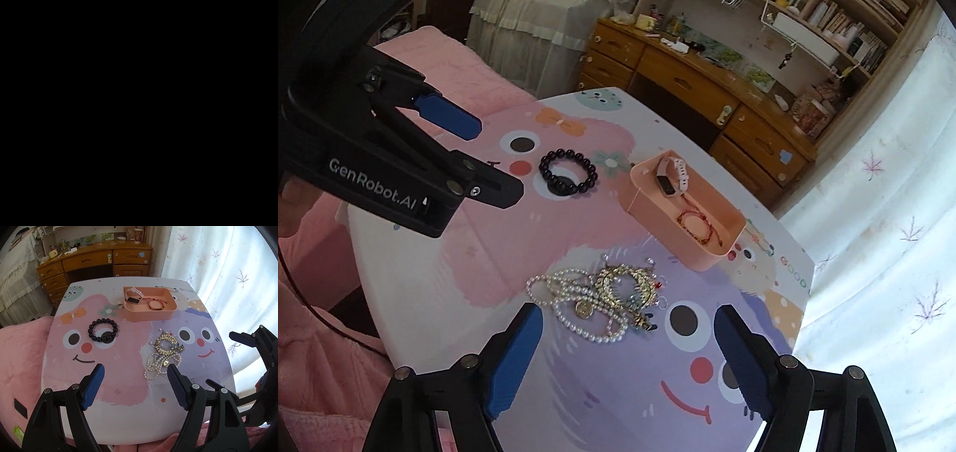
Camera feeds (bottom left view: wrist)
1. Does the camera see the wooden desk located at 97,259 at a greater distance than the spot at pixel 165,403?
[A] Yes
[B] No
[A]
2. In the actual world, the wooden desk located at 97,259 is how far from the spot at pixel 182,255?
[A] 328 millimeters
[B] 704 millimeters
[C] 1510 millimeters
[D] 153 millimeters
[B]
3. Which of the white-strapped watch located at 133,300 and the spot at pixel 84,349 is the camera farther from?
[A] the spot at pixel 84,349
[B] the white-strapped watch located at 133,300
[B]
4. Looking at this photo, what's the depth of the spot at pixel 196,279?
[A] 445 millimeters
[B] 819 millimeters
[A]
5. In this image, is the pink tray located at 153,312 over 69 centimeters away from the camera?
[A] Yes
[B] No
[B]
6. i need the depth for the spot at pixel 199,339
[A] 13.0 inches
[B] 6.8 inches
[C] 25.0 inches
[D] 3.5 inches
[A]
